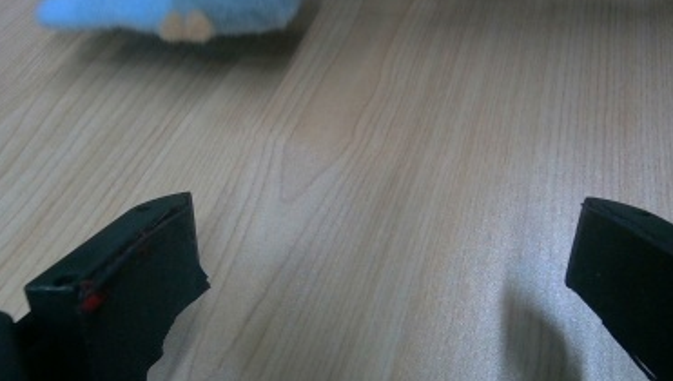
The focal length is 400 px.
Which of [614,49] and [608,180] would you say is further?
[614,49]

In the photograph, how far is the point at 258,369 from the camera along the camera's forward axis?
0.103m

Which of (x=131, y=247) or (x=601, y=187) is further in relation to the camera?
(x=601, y=187)

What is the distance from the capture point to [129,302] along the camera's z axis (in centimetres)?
6.7

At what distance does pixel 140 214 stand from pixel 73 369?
29 millimetres

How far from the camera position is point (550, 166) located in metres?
0.128

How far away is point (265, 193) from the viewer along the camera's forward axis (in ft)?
0.437

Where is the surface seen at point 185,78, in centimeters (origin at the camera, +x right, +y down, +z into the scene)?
(-6.4, -4.7, 17.0)

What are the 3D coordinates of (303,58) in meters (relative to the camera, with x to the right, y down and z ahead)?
(-0.014, -0.056, 0.169)

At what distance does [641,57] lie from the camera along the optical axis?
151 mm

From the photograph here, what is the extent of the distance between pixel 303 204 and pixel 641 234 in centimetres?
8.9

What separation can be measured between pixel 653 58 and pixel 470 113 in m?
0.078

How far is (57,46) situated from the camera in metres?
0.194

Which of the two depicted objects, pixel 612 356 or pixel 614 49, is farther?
pixel 614 49

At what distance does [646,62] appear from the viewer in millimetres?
149

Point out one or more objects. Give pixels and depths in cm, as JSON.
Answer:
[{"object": "blue glove", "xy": [171, 2], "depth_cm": 14.0}]

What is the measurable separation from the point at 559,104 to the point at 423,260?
3.19 inches

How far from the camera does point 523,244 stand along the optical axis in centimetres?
11.4
